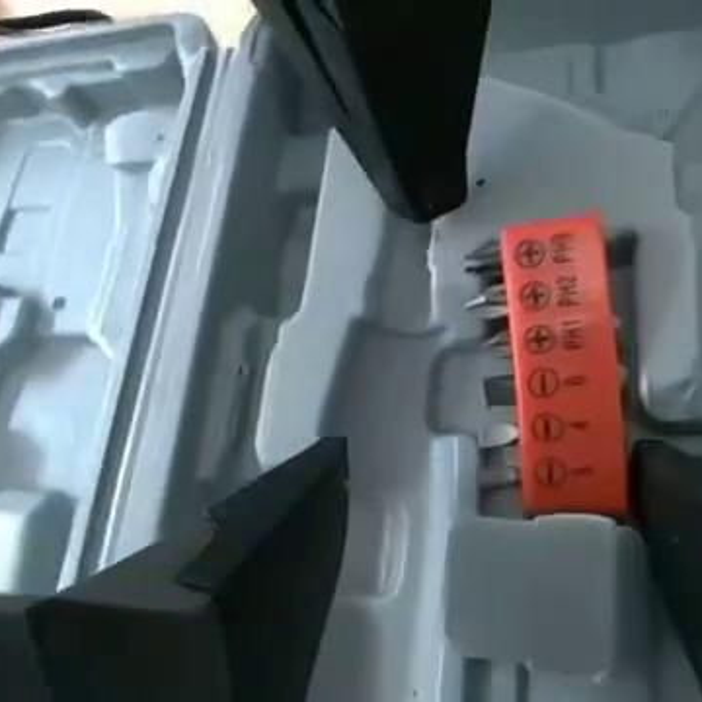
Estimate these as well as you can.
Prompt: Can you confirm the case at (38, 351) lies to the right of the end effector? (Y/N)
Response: N

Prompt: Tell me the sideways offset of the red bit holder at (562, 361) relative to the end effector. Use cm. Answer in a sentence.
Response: Taken left-right from the claw, the red bit holder at (562, 361) is located 1.1 centimeters right.

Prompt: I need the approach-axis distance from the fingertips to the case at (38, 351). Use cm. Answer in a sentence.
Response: Along the gripper's pointing direction, the case at (38, 351) lies ahead of the fingertips by 5.8 centimeters.

